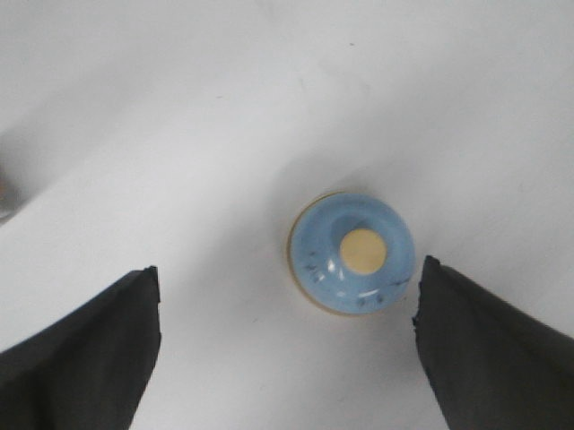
how much deeper in the frame is pixel (482, 270) than the point located at (352, 253)
(in centimetres)
=> 3.8cm
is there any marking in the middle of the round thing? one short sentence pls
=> yes, there's a tan or yellowish circle in its centre.
Estimate the distance from the camera to pixel (406, 188). (in centimetres)
=> 22.8cm
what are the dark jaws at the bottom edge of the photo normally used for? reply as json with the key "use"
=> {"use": "gripping and picking up objects"}
how far apart pixel (383, 150) and the point located at (352, 253)
(in centimetres)
=> 6.9cm
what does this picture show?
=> a round blue object with a tan centre sits on a pale surface, with two dark gripper fingers at the bottom and part of another object at the left edge.
Depth estimate for pixel (556, 194), please. (in centimetres)
=> 22.9cm
